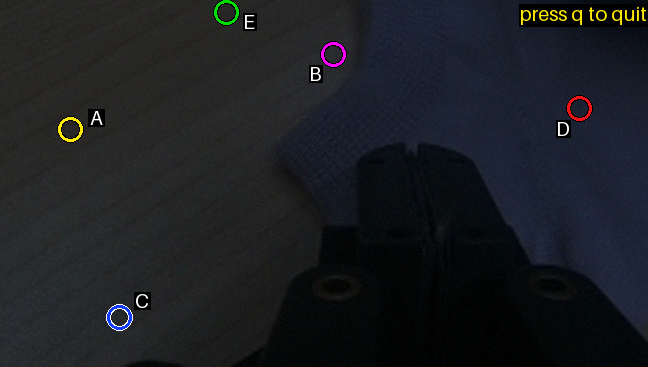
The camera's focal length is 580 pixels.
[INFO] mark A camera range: 11.9 cm
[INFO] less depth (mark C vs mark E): mark C
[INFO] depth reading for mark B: 13.1 cm
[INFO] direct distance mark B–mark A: 5.7 cm
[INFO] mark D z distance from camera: 11.8 cm
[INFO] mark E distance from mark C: 7.1 cm
